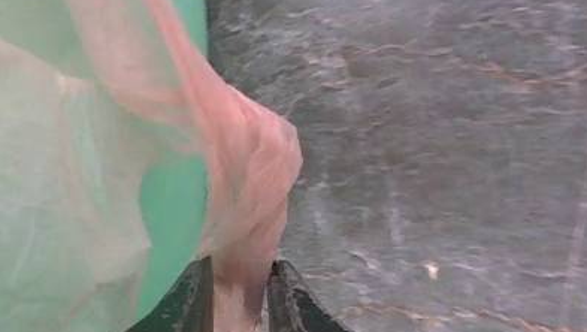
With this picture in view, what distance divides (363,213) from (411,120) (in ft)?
0.092

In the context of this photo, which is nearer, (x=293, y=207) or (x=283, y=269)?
(x=283, y=269)

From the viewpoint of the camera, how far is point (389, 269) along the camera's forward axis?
176mm

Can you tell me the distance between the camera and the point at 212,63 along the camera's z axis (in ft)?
0.651

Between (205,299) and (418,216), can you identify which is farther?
(418,216)

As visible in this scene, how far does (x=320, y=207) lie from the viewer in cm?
18.4

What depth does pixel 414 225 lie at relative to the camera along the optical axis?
17.4cm

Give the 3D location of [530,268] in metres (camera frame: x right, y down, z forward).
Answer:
(0.058, 0.025, 0.162)

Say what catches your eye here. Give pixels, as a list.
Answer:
- bag [250, 160]
- bin [176, 216]

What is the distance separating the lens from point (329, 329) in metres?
0.099

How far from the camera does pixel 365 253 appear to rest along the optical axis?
17.9cm

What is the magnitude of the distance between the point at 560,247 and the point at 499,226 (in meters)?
0.015

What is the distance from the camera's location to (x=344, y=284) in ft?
0.596

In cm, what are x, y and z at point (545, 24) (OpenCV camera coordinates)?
(6.0, -3.4, 16.1)

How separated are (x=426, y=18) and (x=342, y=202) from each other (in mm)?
53

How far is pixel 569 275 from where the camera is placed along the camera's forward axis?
0.159 meters

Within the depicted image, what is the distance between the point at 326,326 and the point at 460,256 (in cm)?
7.7
